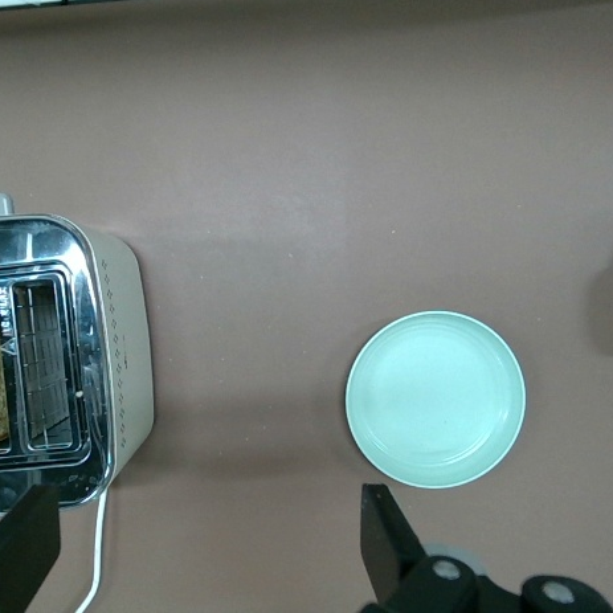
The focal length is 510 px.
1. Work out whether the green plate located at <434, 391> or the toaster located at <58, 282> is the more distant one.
green plate
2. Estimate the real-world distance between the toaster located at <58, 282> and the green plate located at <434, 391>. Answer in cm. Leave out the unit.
42.1
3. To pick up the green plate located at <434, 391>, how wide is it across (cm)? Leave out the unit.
19.9
